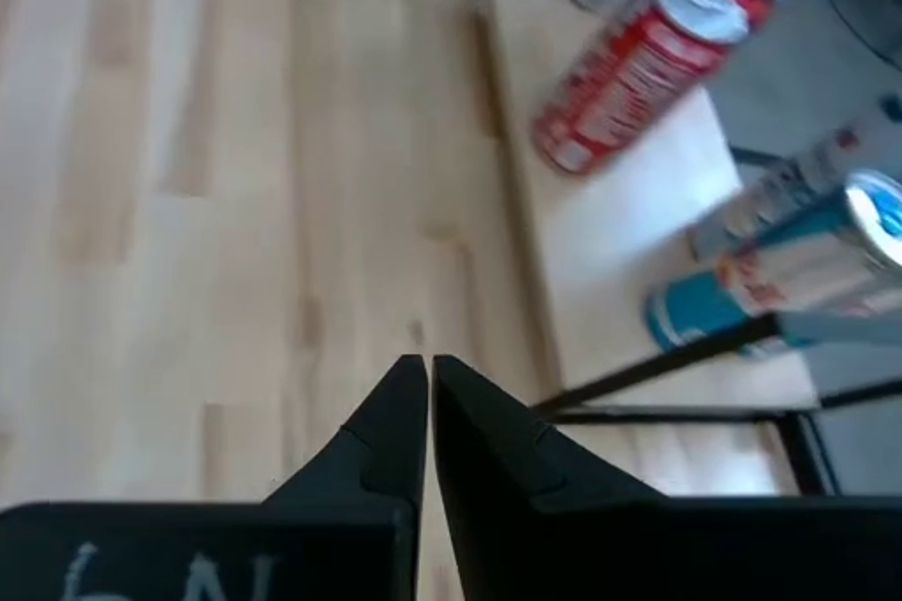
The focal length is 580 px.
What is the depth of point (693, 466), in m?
0.383
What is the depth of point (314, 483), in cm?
6.2
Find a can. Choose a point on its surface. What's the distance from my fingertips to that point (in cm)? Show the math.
Where the fingertips would meet: at (439, 382), depth ≈ 10.9 cm
Can: at (666, 37), depth ≈ 29.2 cm
Forward = object depth - fingertip depth = 29.2 - 10.9 = 18.3 cm
Right of the fingertips ≈ 13.5 cm
Down from the fingertips ≈ -14.5 cm
Distance = sqrt(forward^2 + right^2 + down^2) = sqrt(18.3^2 + 13.5^2 + (-14.5)^2) = 27.0 cm
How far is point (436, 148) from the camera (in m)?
0.429
